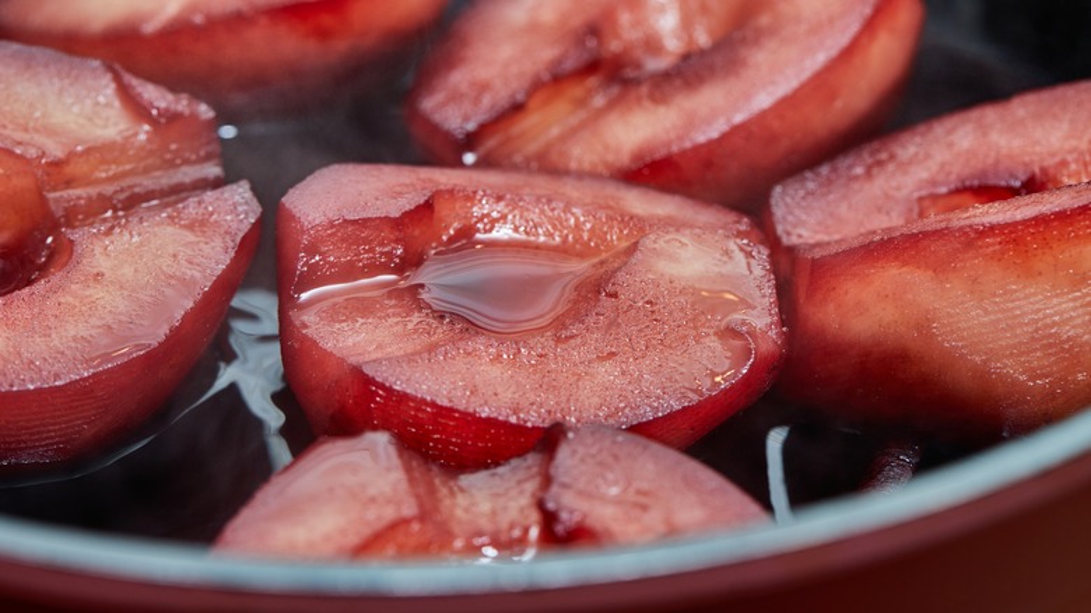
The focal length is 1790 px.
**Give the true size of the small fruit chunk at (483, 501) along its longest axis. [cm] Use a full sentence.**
Measured along its longest side, the small fruit chunk at (483, 501) is about 7.0 cm.

